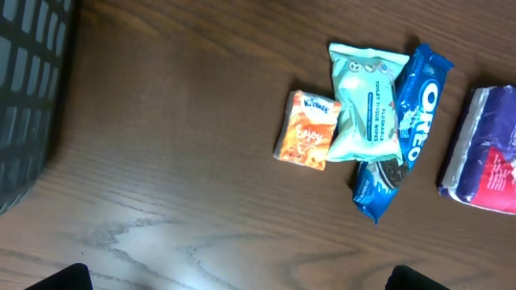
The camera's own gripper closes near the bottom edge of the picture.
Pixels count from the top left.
Q: For the fingers to point straight at the teal packet seen at (367, 68), how much horizontal and vertical travel is needed?
A: right 13.0 cm, then up 3.0 cm
Q: Determine the left-right offset of the Oreo packet seen at (382, 175) from the fingertips.
A: right 15.6 cm
Q: Would a 20 cm advance of the TCP along its approach vector fall short of the teal packet seen at (367, 68)?
A: yes
Q: How much further along its pointing direction must the tool tip go to reach the level of the Oreo packet seen at (382, 175)?
A: 22.8 cm
